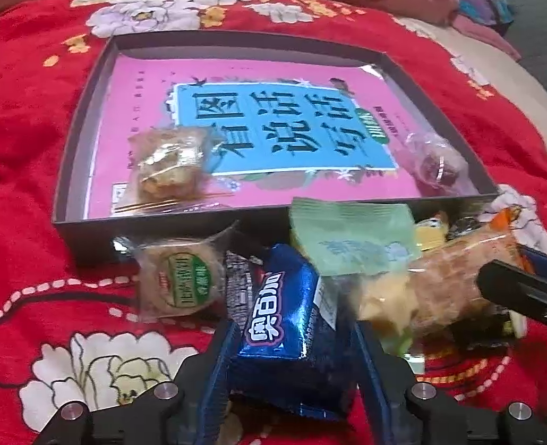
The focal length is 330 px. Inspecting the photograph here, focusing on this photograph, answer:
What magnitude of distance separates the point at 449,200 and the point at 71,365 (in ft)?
0.769

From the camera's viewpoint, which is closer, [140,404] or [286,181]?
[140,404]

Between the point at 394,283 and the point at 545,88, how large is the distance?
1.519 meters

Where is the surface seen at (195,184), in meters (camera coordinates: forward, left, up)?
(0.170, 0.041, 0.020)

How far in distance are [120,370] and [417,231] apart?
0.554ft

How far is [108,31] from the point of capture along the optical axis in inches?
11.52

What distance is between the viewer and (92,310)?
0.436ft

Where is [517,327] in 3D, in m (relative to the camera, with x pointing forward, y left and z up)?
(0.169, -0.165, -0.069)

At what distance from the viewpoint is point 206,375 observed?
8.3 cm

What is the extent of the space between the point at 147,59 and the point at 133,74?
0.031m

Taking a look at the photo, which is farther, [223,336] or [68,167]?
[68,167]

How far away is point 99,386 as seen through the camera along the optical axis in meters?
0.112

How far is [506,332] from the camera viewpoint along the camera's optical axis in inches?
6.12

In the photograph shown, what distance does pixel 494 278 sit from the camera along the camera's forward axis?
0.122 m

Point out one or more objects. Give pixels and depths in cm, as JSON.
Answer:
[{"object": "round green-labelled cake", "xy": [184, 278], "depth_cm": 13.6}, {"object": "blue biscuit pack", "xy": [284, 316], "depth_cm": 11.4}, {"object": "pale green sachet", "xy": [353, 241], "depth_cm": 14.9}, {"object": "dark shallow tray", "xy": [68, 177], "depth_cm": 15.1}]

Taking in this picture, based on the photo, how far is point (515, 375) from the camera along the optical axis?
0.150 metres

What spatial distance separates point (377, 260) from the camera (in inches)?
5.72

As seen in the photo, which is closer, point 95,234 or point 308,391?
point 308,391
